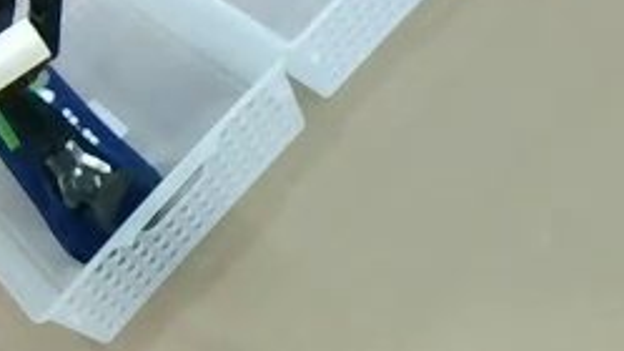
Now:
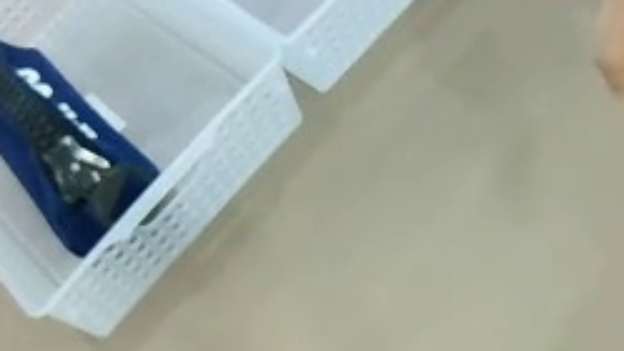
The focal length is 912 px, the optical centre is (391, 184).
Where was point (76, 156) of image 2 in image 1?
[78, 161]
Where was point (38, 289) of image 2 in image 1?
[42, 295]
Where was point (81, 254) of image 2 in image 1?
[84, 260]
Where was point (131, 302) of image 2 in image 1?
[134, 307]
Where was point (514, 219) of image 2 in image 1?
[518, 225]
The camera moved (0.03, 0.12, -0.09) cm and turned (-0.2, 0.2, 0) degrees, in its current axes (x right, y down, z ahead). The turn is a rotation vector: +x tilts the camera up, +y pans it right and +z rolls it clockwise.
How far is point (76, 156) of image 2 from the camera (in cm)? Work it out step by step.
Same point in image 1: (78, 161)
Lens distortion: too large to triangulate
Depth by eye ≈ 51.8 cm
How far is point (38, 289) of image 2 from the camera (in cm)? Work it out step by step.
Same point in image 1: (42, 295)
Lens distortion: too large to triangulate
Depth by eye ≈ 52.7 cm
